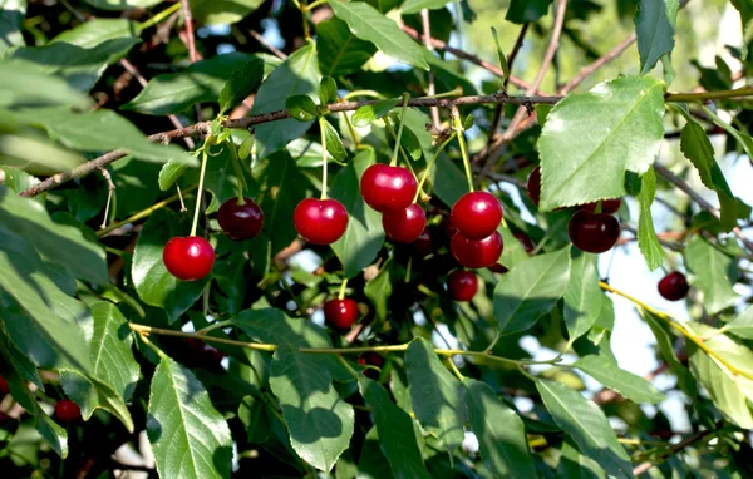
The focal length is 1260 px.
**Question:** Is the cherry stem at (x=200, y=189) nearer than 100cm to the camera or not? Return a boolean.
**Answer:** true

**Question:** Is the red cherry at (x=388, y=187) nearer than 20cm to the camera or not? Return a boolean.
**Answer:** false

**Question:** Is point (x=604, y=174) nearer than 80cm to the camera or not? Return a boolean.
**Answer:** true

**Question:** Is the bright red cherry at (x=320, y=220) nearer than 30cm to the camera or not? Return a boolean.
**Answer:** false

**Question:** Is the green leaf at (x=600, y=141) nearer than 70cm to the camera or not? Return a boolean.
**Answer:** true

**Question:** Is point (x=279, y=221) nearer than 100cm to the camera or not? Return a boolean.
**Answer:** true

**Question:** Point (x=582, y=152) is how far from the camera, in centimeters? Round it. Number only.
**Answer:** 39

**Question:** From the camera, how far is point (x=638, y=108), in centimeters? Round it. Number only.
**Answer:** 40

